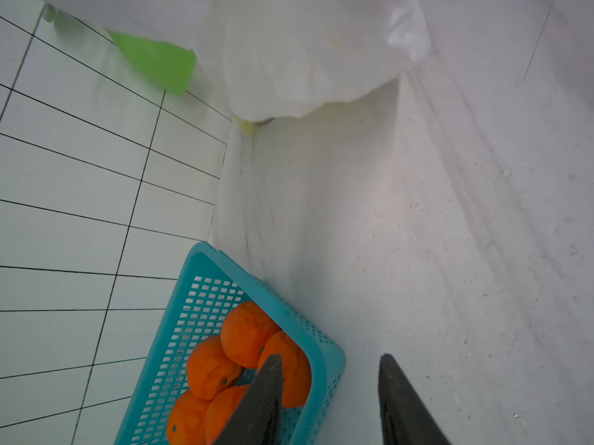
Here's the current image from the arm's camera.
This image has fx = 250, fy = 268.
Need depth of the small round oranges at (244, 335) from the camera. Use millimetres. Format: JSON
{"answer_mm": 301}
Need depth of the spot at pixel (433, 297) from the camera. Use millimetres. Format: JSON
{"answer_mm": 228}
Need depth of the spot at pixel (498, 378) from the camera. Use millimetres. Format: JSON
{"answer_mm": 185}
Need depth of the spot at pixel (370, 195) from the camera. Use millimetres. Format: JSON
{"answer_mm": 294}
